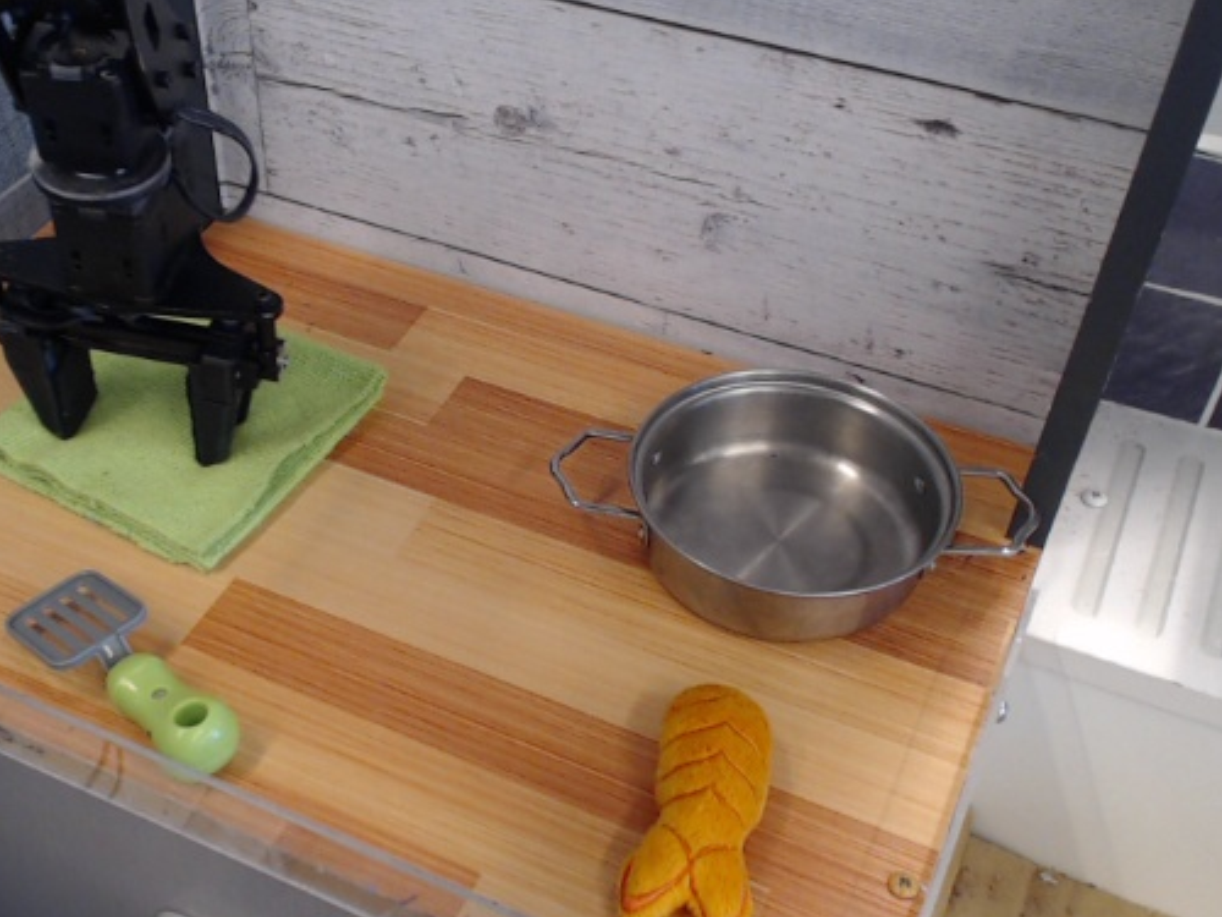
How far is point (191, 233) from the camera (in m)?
0.48
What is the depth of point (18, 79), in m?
0.41
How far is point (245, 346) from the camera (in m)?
0.47
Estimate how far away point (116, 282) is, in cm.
45.2
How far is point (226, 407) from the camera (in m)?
0.48
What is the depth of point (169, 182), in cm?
45.1
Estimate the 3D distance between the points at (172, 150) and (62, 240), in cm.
4.3
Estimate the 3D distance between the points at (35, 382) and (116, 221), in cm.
8.0
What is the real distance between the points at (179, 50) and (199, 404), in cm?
11.2
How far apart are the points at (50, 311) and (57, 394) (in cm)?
2.9
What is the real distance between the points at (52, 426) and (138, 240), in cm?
9.5
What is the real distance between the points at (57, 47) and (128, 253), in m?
0.06
